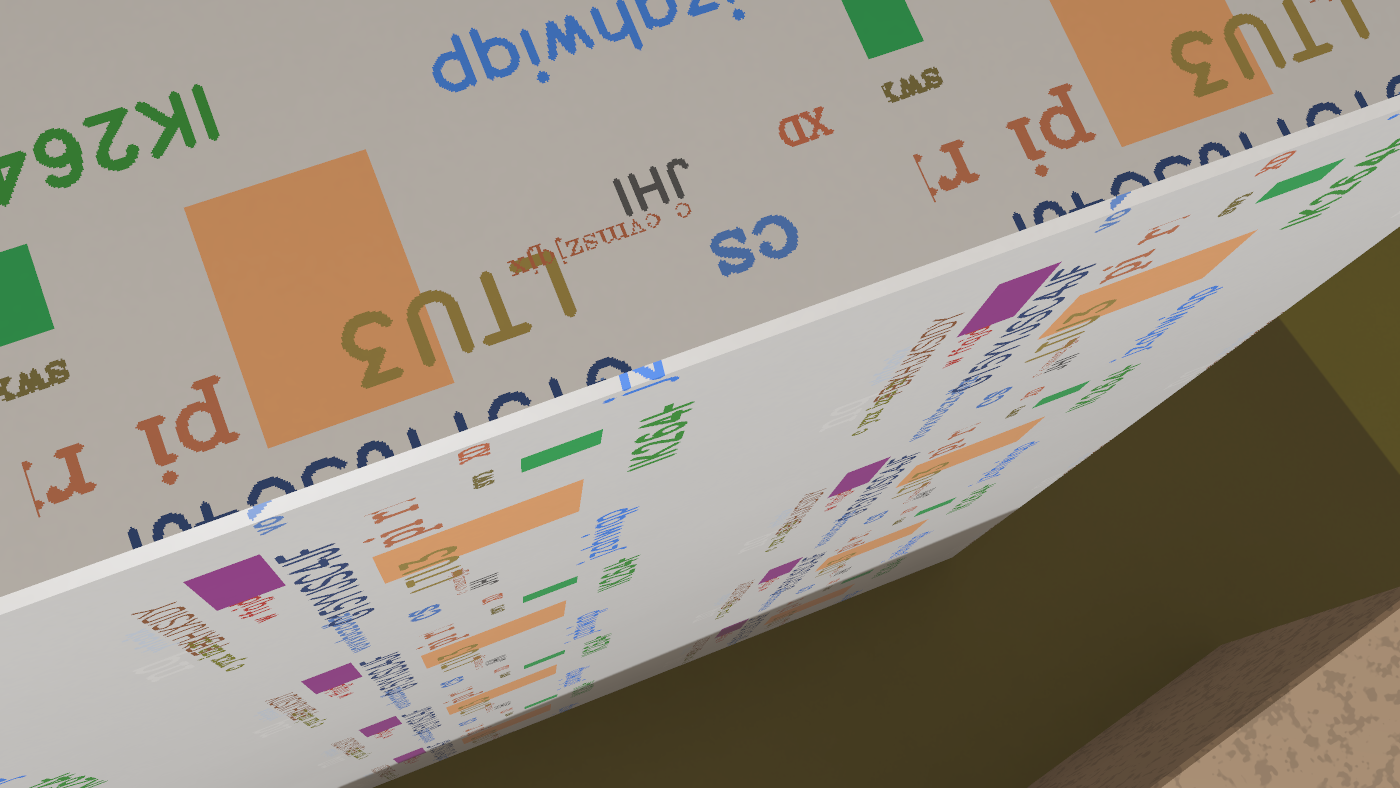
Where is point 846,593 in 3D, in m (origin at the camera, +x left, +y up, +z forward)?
(-0.028, -0.038, 0.319)

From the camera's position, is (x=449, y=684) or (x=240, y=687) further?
(x=449, y=684)

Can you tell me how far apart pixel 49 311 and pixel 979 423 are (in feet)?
0.338

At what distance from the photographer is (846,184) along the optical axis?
4.32 inches

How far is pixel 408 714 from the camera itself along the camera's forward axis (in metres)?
0.225

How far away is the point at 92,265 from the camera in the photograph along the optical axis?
0.103m

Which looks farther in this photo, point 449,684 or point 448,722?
point 448,722

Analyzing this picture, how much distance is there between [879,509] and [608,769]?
12.5 centimetres

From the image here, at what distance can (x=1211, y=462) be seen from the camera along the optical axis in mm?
348

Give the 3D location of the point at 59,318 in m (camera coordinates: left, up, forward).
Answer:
(0.039, 0.005, 0.102)

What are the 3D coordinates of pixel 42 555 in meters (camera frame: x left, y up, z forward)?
(0.038, -0.009, 0.098)

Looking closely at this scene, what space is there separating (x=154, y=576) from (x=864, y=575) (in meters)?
0.205

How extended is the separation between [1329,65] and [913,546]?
173 mm

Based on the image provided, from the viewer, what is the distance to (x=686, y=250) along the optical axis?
107mm

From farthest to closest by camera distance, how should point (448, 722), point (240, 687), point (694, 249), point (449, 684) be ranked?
point (448, 722), point (449, 684), point (240, 687), point (694, 249)

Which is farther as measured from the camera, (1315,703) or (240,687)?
(1315,703)

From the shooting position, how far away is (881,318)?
0.114 metres

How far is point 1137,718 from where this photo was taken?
317 millimetres

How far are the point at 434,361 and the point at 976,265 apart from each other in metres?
0.036

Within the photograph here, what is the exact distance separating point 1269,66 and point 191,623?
0.085m

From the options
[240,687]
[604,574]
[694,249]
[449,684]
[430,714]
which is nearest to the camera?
[694,249]

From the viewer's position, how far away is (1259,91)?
11.5 centimetres

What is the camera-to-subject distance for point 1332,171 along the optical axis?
0.127m
